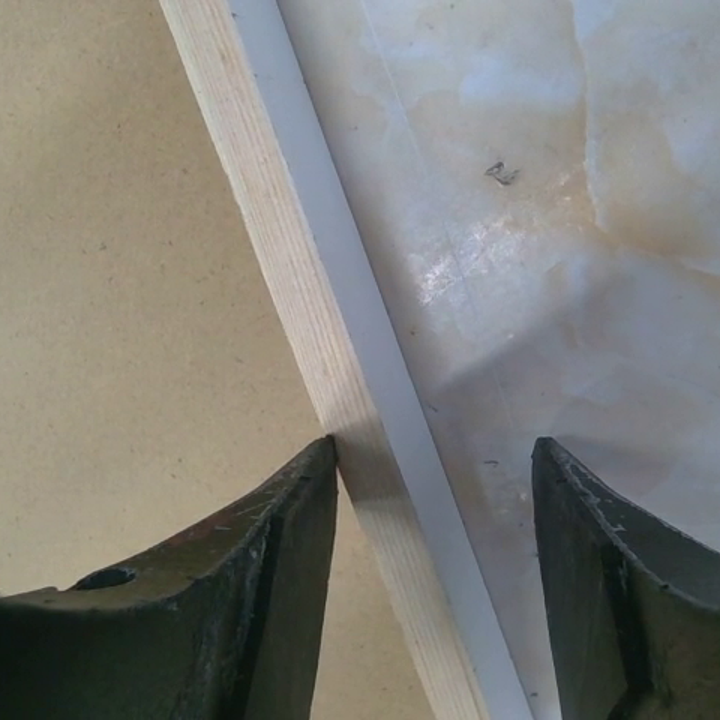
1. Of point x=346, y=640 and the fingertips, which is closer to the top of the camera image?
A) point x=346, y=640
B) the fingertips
B)
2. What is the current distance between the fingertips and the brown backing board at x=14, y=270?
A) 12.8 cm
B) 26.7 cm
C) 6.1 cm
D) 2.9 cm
A)
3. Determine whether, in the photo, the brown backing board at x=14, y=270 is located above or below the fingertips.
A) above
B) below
A)
